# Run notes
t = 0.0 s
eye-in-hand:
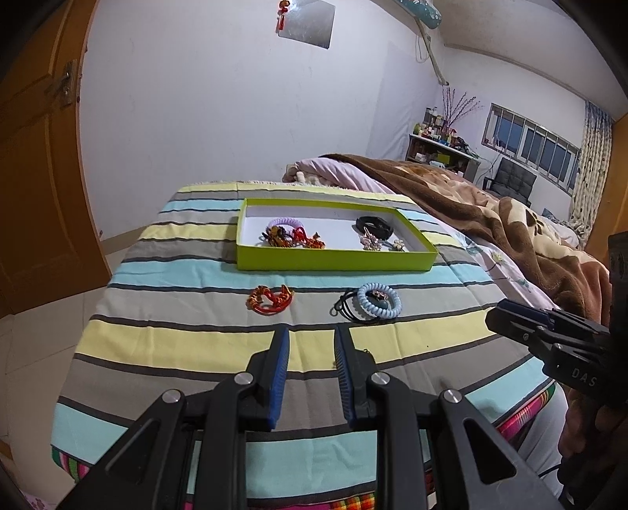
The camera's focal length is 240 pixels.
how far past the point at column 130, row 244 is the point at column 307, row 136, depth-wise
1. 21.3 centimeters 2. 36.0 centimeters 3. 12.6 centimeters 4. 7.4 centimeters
2
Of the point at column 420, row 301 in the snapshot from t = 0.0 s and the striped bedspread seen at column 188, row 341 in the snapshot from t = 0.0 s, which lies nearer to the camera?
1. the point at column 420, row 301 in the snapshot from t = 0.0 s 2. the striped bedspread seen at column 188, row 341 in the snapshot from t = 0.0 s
2
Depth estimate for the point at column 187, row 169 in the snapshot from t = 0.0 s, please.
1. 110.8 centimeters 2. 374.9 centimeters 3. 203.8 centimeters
1
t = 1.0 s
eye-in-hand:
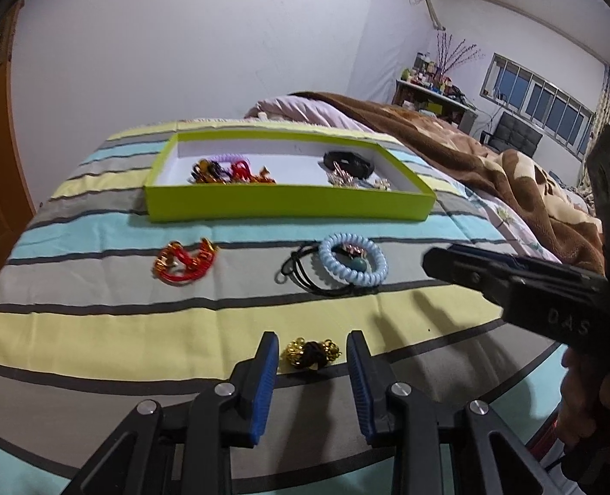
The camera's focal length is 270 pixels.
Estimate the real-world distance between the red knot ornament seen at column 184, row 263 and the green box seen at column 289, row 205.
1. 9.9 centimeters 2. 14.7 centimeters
1
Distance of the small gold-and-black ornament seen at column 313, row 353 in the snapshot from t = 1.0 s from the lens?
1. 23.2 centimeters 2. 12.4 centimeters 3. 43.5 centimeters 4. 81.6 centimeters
2
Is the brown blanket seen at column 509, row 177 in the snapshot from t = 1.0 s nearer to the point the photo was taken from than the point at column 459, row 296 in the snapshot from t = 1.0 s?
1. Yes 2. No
2
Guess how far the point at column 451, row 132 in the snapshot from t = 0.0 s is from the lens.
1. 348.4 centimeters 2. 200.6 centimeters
2
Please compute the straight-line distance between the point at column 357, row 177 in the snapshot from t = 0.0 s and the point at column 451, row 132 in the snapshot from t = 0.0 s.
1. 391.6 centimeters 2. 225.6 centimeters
2
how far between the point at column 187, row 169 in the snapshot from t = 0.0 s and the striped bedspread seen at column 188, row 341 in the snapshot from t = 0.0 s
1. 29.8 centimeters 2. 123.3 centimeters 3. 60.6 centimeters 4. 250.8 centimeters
2
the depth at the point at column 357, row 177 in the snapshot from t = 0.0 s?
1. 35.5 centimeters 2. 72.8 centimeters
2
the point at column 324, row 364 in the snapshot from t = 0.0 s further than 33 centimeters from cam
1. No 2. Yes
1
